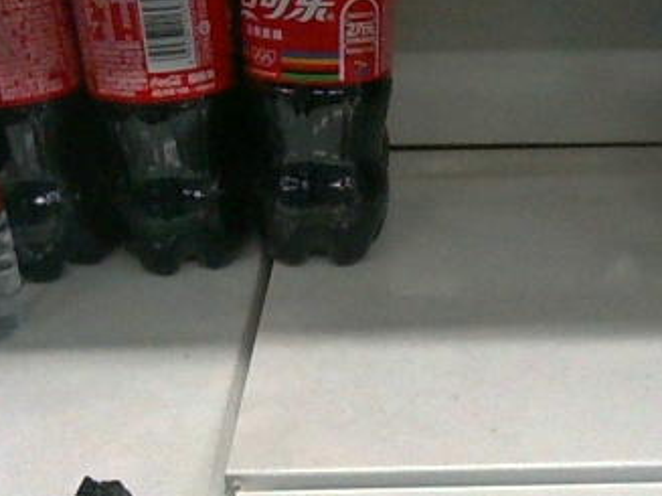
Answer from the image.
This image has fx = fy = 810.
[request] Compare the depth of the spot at pixel (513, 221) and the spot at pixel (448, 296). Which is farther? Use a full sentence.
[reply] Out of the spot at pixel (513, 221) and the spot at pixel (448, 296), the one further from the camera is the spot at pixel (513, 221).
[request] Compare the depth of the spot at pixel (571, 286) and the spot at pixel (343, 391). Which is farther? Use a full sentence.
[reply] Out of the spot at pixel (571, 286) and the spot at pixel (343, 391), the one further from the camera is the spot at pixel (571, 286).
[request] Compare the depth of the spot at pixel (474, 405) and the spot at pixel (280, 130). Which is farther? Use a full sentence.
[reply] Out of the spot at pixel (474, 405) and the spot at pixel (280, 130), the one further from the camera is the spot at pixel (280, 130).
[request] the spot at pixel (432, 478) further than 60 cm from cam
Reply YES or NO.
[reply] NO
